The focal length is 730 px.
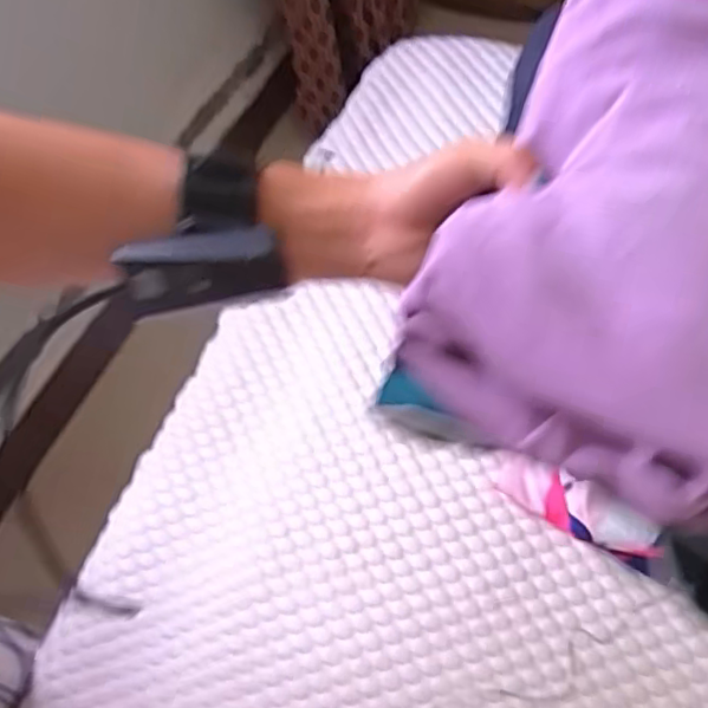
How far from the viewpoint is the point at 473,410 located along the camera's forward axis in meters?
0.27

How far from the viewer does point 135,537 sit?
69.2 centimetres

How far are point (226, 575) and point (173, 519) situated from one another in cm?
7.8

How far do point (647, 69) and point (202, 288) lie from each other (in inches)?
8.30

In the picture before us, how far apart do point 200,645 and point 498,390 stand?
1.540 feet

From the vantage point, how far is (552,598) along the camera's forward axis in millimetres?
582

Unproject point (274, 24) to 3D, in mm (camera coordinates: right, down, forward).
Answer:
(-121, -570, 1362)

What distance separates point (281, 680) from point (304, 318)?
0.35 metres

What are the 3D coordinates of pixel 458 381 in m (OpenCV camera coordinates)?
(0.040, 0.010, 0.267)

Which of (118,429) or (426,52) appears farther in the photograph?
(118,429)

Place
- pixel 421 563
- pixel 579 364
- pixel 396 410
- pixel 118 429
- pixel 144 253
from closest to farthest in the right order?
1. pixel 579 364
2. pixel 144 253
3. pixel 421 563
4. pixel 396 410
5. pixel 118 429

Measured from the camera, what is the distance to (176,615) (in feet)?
2.12

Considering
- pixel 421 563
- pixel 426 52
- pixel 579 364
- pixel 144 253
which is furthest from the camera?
pixel 426 52

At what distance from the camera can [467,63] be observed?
893 millimetres

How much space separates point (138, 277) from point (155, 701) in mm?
422

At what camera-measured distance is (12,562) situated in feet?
4.16

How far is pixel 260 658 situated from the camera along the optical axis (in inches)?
23.92

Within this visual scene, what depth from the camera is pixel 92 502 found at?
52.16 inches

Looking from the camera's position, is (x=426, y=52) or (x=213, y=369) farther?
(x=426, y=52)

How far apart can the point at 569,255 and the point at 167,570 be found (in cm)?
52.6

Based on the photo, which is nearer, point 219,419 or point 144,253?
point 144,253

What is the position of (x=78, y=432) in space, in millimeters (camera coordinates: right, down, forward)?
(-444, 137, 1340)

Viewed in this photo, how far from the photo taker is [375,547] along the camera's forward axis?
632mm
